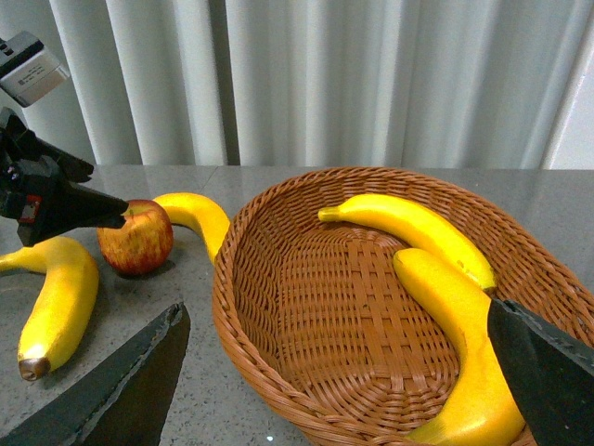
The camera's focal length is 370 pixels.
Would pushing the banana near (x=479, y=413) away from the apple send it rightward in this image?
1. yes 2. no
1
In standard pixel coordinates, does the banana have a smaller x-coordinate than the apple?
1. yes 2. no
2
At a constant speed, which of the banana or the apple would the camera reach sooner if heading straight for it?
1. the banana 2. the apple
1
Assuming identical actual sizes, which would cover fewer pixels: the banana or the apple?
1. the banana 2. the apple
2
